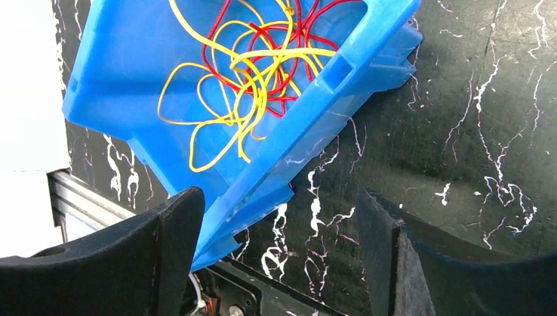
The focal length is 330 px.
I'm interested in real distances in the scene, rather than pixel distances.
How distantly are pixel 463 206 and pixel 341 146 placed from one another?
3.67 inches

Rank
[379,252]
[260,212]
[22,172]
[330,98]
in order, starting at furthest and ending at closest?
[22,172] > [260,212] > [330,98] > [379,252]

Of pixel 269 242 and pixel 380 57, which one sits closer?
pixel 380 57

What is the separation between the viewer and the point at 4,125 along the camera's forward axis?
467 millimetres

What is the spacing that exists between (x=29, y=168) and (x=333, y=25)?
1.681 feet

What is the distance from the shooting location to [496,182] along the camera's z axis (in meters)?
0.20

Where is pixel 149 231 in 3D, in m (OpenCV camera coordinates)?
(-0.036, 0.021, 0.094)

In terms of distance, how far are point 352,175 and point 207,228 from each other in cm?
11.9

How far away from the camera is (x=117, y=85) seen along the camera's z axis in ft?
0.80

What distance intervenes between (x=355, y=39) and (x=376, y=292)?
8.9cm

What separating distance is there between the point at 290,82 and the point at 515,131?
0.502ft

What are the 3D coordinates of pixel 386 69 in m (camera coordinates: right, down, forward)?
(0.054, -0.044, 0.160)

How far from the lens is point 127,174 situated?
1.385 feet

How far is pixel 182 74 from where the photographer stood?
278 millimetres

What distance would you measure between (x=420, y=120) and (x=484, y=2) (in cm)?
7.6

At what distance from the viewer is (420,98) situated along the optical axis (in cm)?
21.0

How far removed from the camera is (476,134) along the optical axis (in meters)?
0.20

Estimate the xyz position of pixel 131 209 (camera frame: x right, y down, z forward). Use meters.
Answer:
(-0.192, 0.067, 0.438)

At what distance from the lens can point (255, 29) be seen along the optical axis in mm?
258

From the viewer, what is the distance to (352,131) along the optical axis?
0.24 meters

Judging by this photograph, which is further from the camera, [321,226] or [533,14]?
[321,226]

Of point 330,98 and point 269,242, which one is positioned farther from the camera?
point 269,242

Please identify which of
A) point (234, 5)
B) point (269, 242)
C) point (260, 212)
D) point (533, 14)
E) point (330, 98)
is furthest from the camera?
point (269, 242)
